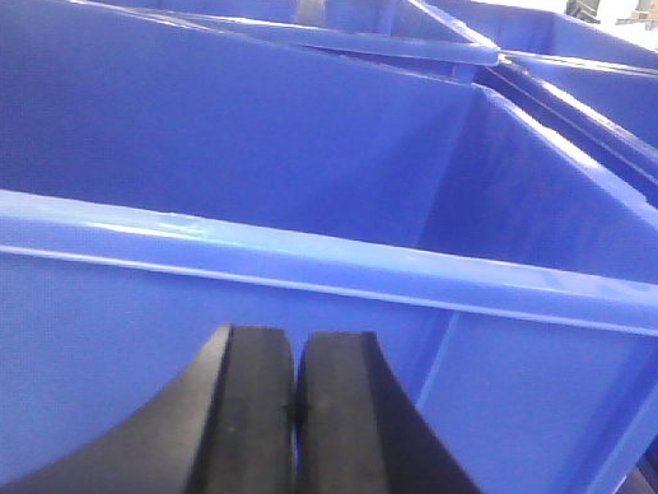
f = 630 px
In the depth comparison of the blue bin wall @ [147, 340] and the surface at [516, 416], the closer one is the blue bin wall @ [147, 340].
In the depth comparison of the surface at [225, 335] and the surface at [483, 26], the closer one is the surface at [225, 335].
In the depth comparison of the surface at [485, 481] and the surface at [592, 243], the closer one is the surface at [485, 481].
In the depth comparison of the surface at [517, 354] and the surface at [33, 478], the closer one is the surface at [33, 478].
The blue bin wall @ [147, 340] and the surface at [225, 335] are 135 mm apart.
The distance from the surface at [33, 478] to the surface at [483, 26] is 1108 mm.
The distance of the surface at [516, 416] from the surface at [485, 481] is about 42 mm.
The surface at [592, 243] and the surface at [517, 354] sit about 131 mm from each other.
